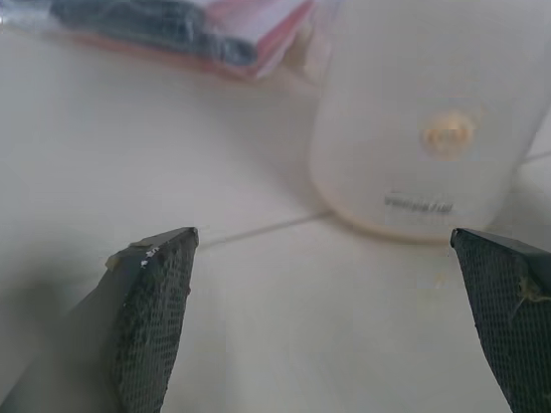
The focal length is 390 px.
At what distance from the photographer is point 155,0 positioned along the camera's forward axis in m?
0.361

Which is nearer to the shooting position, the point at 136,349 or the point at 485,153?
the point at 136,349

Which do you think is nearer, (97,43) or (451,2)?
(451,2)

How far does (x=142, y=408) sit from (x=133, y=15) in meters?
0.393

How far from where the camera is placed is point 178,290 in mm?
88

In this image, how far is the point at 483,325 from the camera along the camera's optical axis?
0.084 meters

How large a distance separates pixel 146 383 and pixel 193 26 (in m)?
0.356

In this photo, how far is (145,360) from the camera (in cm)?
6.5

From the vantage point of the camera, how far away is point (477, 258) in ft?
0.289

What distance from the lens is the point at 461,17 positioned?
16.5cm

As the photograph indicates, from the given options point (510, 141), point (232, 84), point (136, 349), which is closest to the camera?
point (136, 349)

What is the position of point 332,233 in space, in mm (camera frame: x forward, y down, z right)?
(253, 17, 36)

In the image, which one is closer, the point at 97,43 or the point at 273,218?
the point at 273,218

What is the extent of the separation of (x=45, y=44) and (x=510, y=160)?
45.1cm

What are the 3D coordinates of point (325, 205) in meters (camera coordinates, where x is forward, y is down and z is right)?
(0.271, -0.001, 0.034)

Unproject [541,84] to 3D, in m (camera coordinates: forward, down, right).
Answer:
(0.186, -0.059, 0.129)

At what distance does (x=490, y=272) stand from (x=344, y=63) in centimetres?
15.4

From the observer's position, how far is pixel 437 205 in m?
0.225

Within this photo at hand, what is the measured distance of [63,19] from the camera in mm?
412

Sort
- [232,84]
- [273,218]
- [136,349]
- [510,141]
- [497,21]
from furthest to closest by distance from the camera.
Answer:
[232,84] → [273,218] → [510,141] → [497,21] → [136,349]

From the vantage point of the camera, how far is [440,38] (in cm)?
17.2

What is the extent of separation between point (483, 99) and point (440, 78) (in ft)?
0.078

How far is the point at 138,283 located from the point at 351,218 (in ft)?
0.633
